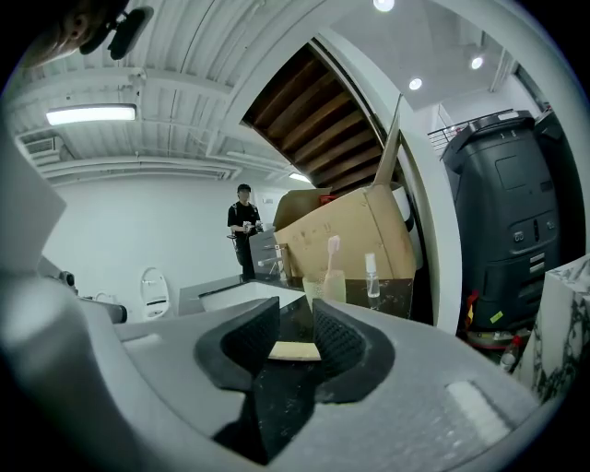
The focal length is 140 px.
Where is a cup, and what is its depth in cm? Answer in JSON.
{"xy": [333, 290], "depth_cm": 21.8}
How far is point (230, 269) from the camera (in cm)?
228.5
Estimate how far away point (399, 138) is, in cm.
47.4
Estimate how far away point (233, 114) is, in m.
1.272
